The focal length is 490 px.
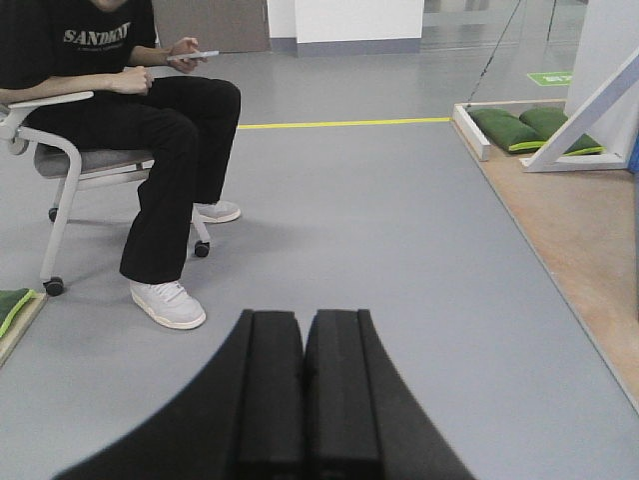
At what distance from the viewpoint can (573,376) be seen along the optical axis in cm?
118.3

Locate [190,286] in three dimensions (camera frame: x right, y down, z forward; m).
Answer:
(-0.369, 0.215, 1.569)

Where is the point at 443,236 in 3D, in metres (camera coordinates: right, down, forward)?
(0.480, 0.061, 1.724)

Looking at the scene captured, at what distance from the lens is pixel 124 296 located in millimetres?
1535

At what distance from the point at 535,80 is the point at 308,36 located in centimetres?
171.0

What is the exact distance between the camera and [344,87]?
3.252m

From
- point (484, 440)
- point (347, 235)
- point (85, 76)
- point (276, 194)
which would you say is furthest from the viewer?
point (276, 194)

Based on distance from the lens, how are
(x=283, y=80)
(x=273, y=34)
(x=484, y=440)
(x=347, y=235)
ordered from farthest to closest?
(x=273, y=34) → (x=283, y=80) → (x=347, y=235) → (x=484, y=440)

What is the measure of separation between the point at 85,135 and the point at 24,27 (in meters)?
0.306

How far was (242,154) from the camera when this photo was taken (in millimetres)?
2438

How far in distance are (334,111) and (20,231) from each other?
1726 millimetres

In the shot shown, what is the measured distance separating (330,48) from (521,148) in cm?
215.0

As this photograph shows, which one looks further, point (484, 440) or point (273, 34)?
point (273, 34)

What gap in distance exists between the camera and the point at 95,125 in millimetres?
1370

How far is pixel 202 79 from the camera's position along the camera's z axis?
62.34 inches

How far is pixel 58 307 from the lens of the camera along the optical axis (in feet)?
4.945

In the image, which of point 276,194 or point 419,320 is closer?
point 419,320

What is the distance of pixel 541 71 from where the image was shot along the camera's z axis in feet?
10.858

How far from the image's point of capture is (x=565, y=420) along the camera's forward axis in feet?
3.559

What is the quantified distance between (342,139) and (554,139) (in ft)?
3.169

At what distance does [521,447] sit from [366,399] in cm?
112.4

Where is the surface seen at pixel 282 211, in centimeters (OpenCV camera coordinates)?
(-9.6, -2.9, 193.9)

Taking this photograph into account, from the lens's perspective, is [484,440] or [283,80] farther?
[283,80]
